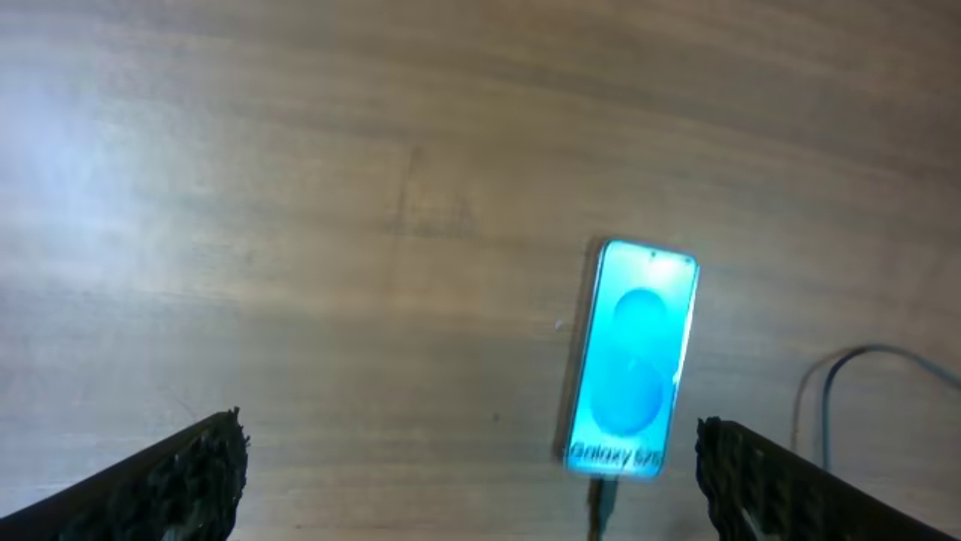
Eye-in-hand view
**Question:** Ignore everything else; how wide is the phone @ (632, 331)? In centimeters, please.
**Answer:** 7.4

